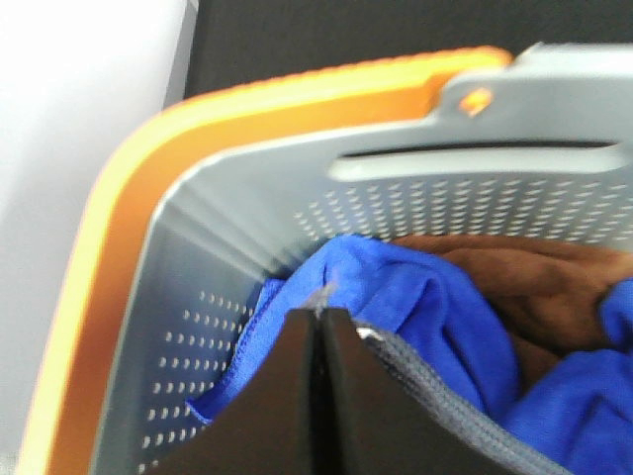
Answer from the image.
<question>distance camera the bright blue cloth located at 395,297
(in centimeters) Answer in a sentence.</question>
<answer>The bright blue cloth located at 395,297 has a depth from the camera of 26.1 cm.</answer>
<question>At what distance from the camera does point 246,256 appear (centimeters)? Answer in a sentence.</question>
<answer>In camera coordinates, point 246,256 has a depth of 26.8 cm.</answer>
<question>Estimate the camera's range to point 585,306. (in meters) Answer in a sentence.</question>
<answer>From the viewpoint of this photo, point 585,306 is 0.267 m away.</answer>
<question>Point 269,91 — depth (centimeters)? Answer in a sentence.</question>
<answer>From the lens, point 269,91 is about 17.1 cm away.</answer>
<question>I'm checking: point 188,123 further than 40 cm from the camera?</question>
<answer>no</answer>
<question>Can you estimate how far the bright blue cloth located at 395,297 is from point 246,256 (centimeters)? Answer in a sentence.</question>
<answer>The distance of point 246,256 from the bright blue cloth located at 395,297 is about 8.3 cm.</answer>
